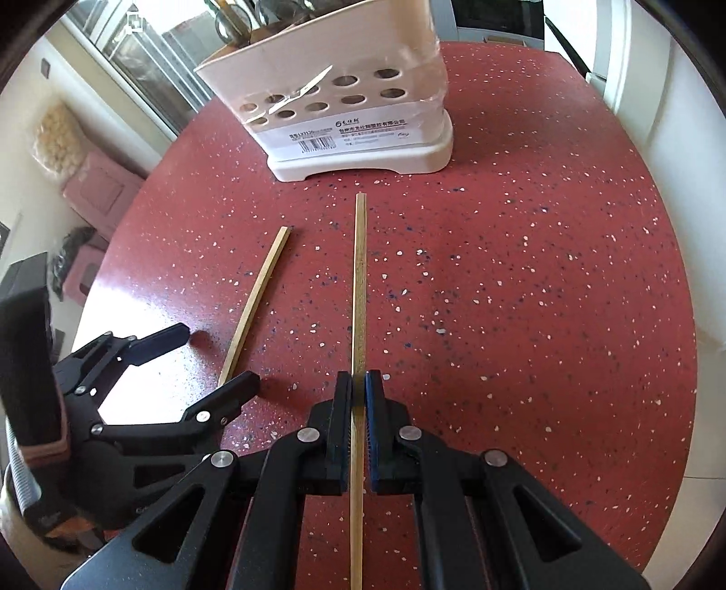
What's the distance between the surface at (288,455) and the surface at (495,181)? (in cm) 19.5 cm
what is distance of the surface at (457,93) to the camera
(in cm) 20.9 cm
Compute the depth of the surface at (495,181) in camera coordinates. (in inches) 6.3 in
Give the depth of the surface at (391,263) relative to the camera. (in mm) 162 mm
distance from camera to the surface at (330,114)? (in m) 0.146 m
